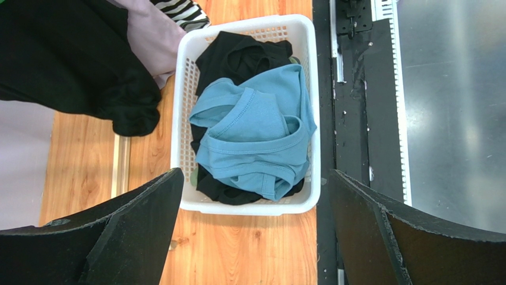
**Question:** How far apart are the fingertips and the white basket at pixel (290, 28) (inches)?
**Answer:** The white basket is 15.8 inches away.

